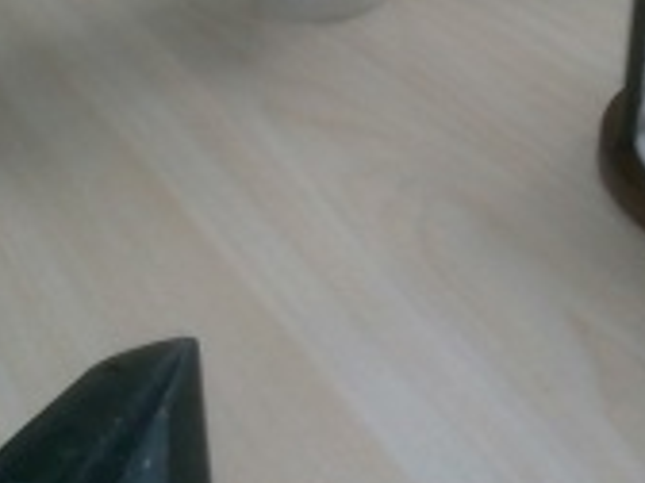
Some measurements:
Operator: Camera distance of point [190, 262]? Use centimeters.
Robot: Approximately 27.5 cm.
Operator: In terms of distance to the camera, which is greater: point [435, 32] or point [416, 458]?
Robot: Point [435, 32].
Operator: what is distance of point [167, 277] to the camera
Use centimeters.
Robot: Approximately 27.2 cm.
